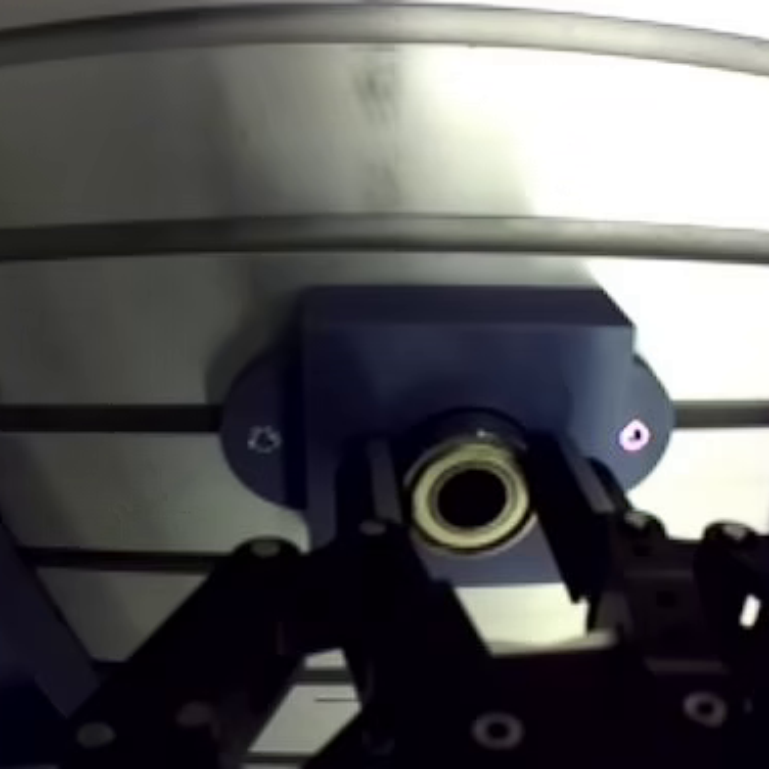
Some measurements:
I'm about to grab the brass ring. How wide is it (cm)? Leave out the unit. 2.6
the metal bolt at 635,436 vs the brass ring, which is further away metal bolt
